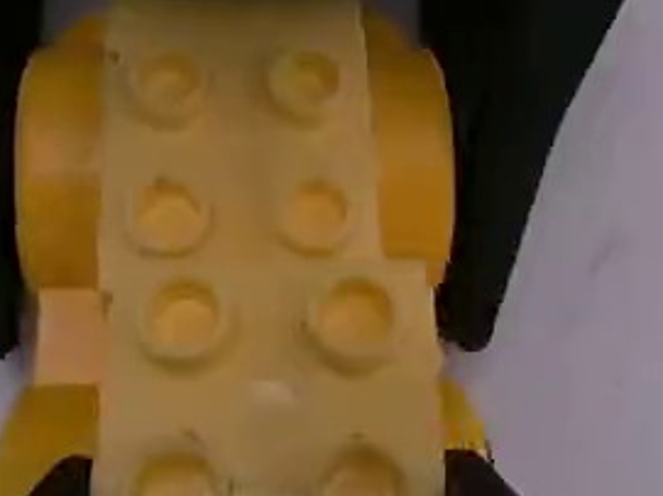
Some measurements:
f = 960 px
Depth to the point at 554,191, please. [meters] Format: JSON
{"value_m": 0.153}
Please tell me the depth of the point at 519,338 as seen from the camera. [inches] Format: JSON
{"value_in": 5.7}
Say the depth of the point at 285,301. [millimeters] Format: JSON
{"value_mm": 97}
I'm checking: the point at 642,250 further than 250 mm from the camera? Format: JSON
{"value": false}
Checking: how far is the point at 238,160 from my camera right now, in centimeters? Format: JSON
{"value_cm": 10.4}
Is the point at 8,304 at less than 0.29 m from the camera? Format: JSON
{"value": true}
